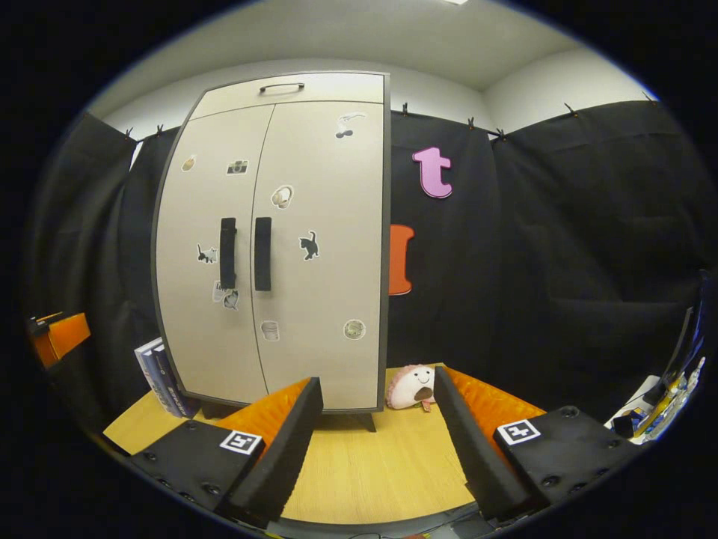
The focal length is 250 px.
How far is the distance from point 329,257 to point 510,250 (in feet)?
3.074

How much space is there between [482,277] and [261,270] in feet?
3.527

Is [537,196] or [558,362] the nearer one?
[558,362]

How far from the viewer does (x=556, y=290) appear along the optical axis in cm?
71.7

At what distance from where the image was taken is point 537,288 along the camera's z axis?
811mm

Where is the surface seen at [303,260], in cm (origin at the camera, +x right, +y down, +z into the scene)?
(-11.1, -2.1, 46.5)

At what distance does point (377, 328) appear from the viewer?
483 mm

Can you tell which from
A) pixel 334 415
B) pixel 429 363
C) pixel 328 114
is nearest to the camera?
pixel 328 114

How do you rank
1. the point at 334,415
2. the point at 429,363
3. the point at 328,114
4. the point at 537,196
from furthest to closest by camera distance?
the point at 429,363 → the point at 537,196 → the point at 334,415 → the point at 328,114

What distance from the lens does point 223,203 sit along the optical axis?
1.483 ft

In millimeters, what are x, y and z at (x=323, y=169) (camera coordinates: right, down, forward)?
(-76, -235, 454)

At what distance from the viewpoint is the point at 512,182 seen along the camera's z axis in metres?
0.939

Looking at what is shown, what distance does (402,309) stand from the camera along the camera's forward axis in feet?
3.653

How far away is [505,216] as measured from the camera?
1.002 meters

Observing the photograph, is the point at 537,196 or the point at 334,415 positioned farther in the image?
the point at 537,196

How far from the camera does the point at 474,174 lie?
44.25 inches

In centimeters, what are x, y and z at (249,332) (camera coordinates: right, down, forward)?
(-24.6, 15.7, 47.7)

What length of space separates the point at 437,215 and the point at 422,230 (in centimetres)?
12.3

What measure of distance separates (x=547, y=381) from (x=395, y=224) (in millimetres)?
1073

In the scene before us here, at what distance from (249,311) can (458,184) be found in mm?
1176

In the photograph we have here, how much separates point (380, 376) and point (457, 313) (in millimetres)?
775

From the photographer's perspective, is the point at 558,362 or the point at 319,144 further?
the point at 558,362

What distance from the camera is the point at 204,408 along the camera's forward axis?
505 mm
